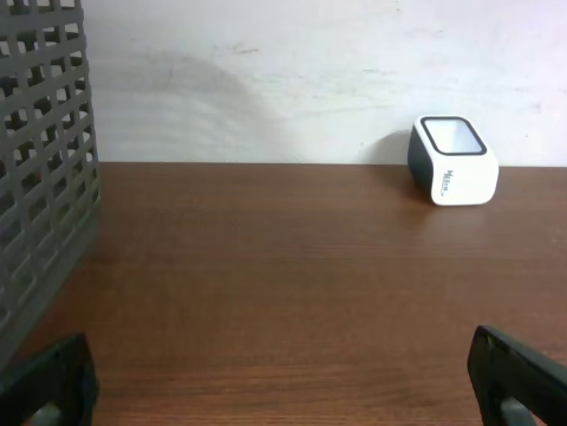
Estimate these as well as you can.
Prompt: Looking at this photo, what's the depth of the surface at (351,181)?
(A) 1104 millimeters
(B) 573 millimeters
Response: B

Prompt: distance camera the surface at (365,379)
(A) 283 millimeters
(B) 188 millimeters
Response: A

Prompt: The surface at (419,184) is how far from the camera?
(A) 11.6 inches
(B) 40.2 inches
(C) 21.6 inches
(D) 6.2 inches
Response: C

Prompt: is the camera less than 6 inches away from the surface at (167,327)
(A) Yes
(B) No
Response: B

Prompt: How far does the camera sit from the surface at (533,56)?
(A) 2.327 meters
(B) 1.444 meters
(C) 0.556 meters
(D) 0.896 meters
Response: C

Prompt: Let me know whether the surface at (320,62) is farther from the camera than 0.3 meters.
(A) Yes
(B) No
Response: A

